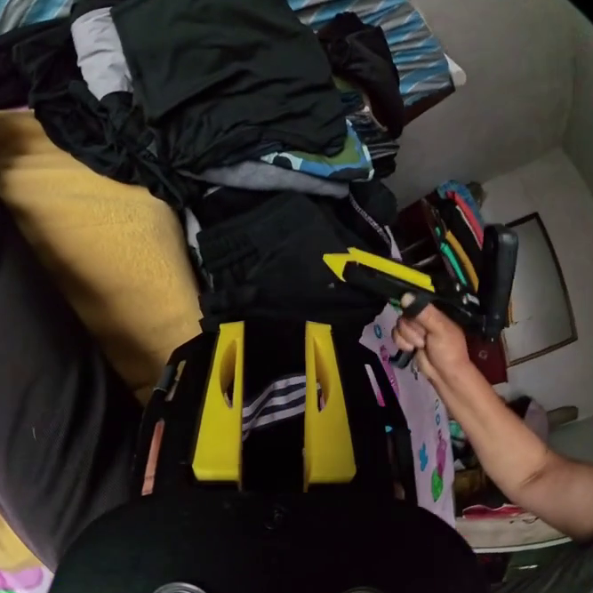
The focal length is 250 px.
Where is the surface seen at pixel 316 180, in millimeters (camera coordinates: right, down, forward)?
(38, -205, 424)

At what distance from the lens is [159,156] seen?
296 mm

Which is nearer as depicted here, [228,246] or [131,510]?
[131,510]

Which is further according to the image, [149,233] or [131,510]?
[149,233]

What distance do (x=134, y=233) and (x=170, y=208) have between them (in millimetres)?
73

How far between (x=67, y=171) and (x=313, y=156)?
0.381m

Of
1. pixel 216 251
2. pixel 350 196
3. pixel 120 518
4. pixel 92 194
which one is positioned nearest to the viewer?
pixel 120 518

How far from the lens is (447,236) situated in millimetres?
1470

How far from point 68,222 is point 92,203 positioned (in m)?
0.039

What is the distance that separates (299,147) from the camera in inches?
15.35

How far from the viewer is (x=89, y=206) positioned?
0.715 feet

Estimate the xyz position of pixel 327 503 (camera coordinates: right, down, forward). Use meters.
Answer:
(0.009, 0.047, 0.045)

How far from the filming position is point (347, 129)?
1.385 ft

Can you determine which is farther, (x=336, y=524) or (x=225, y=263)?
(x=225, y=263)

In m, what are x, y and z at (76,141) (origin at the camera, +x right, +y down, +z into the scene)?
(-0.303, -0.239, 0.232)

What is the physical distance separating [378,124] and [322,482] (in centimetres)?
92.3

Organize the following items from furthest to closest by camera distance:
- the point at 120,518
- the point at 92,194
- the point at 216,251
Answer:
the point at 216,251
the point at 92,194
the point at 120,518

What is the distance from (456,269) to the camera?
142.2 cm

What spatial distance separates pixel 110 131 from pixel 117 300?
10.93 inches

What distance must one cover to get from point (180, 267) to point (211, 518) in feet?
0.921

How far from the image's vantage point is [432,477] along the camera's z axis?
0.542 m

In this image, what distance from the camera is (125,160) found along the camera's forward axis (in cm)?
25.4

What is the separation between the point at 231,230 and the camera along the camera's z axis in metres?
0.355
